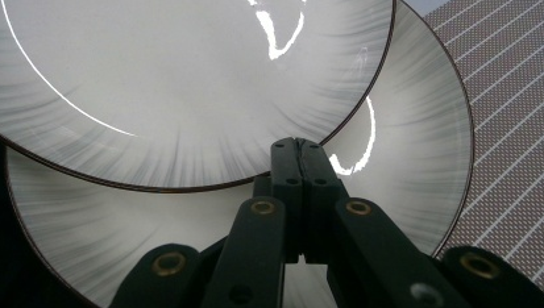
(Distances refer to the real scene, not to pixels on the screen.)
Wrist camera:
Distance between point (x=186, y=158) and point (x=138, y=140) please
No need to be exact.
3 cm.

Distance from camera to point (x=275, y=120): does it exceed 40 cm? Answer yes or no.
No.

ok so point (x=125, y=171) and point (x=174, y=249), which one is further away from the camera in this shot
Point (x=125, y=171).

